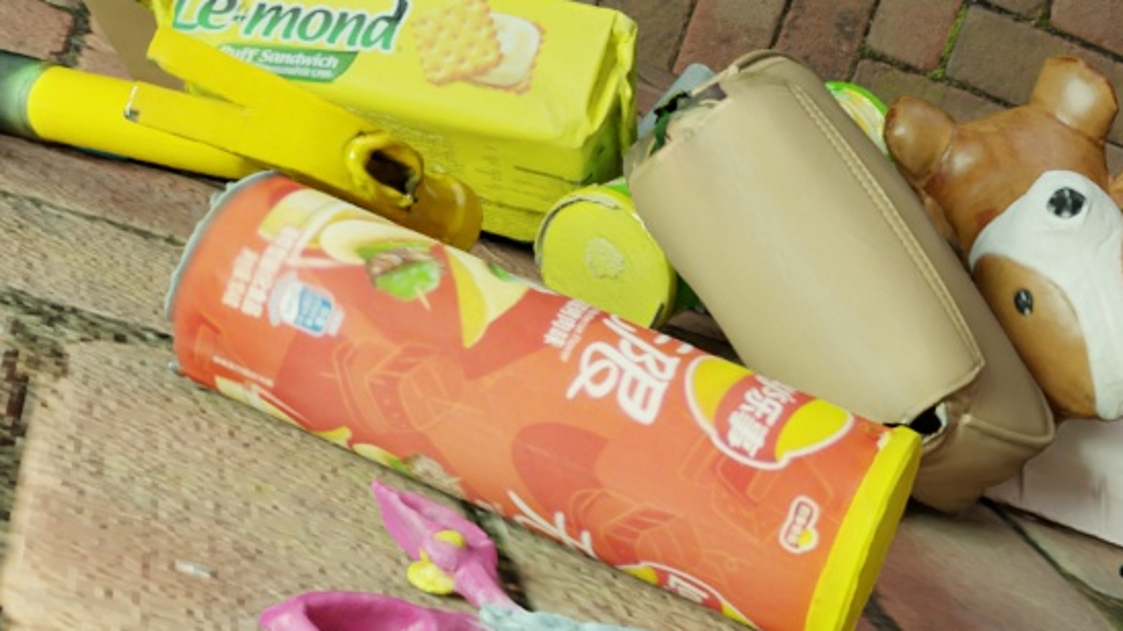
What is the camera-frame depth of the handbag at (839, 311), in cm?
76.3
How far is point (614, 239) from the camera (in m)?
0.864
